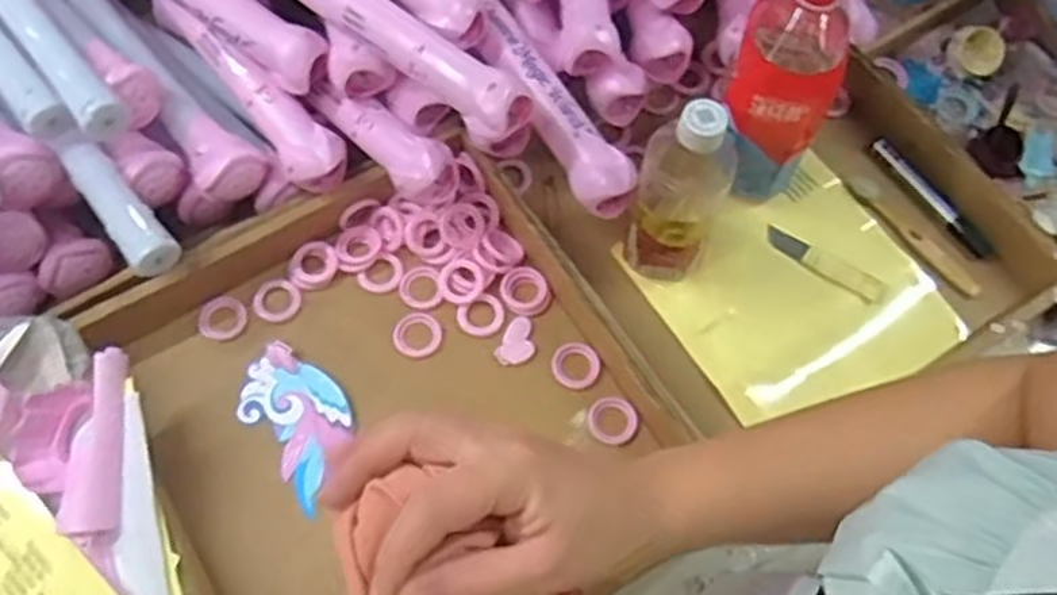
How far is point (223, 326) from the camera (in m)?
0.709
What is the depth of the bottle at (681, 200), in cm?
66.4
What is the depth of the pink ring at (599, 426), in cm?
68.3
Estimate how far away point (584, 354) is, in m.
0.700
